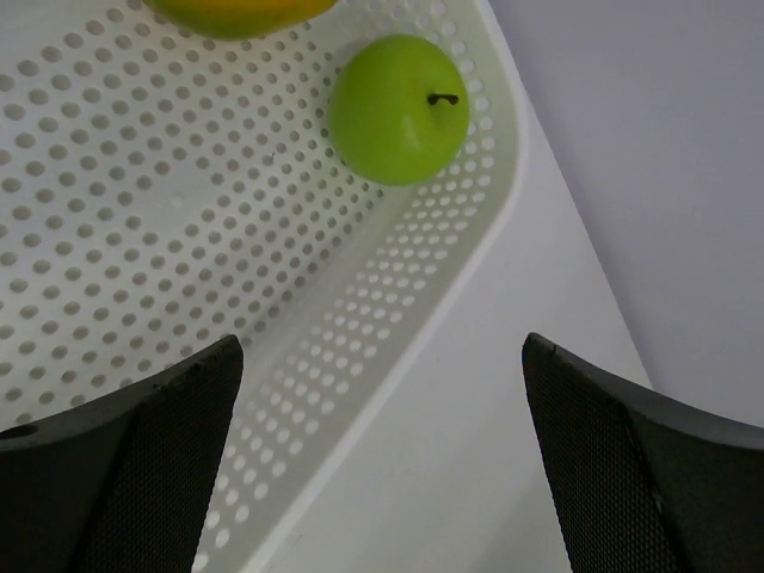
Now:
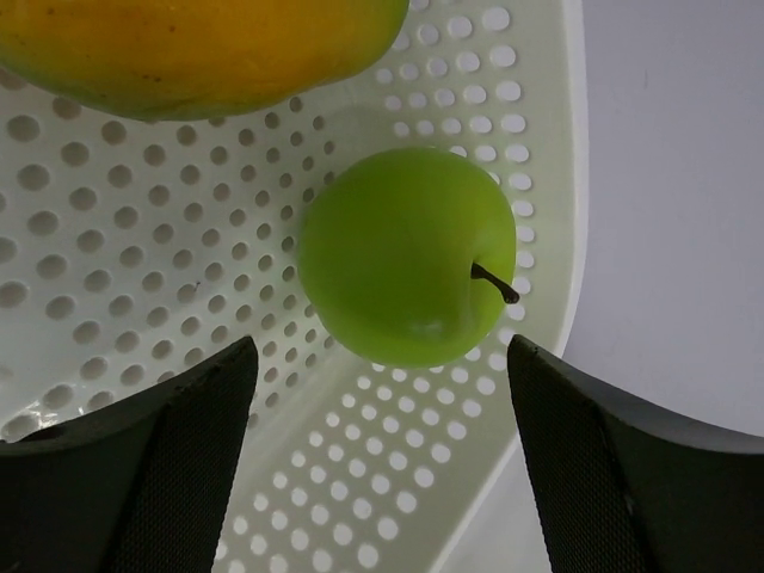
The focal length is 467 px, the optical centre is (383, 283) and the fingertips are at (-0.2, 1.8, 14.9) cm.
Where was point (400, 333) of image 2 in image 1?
[396, 151]
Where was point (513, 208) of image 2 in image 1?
[462, 69]
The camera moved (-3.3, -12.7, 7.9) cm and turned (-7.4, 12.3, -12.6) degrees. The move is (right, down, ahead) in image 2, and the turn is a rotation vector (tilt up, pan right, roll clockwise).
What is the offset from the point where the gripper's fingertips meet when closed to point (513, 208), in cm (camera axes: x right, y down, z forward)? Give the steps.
Same point in image 1: (462, 69)
Lens distortion: small
With the camera's turn undone = (462, 69) rotated by (7.4, -12.3, 12.6) degrees = (417, 11)
Shift in y = 11 − 208 = -197 px
Pixels from centre = 11 − 283 = -272 px
Depth = (focal length × move down − pixels from centre × move ahead) ÷ shift = (467 × (-12.7) − (-272) × 7.9) ÷ (-197) = (-5930.9 − (-2148.8)) ÷ (-197) = -3782.1 ÷ (-197) = 19.2 cm
Right of the camera = (x − centre x) × depth ÷ focal length = (513 − 383) × 19.2 ÷ 467 = 5.3 cm
Down from the camera = (y − centre y) × depth ÷ focal length = (208 − 283) × 19.2 ÷ 467 = -3.1 cm
Offset = (right, down, depth) − fingertips = (5.3, -3.1, 19.2) − (-0.2, 1.8, 14.9) = (5.5, -4.9, 4.3) cm
Between the fingers? no
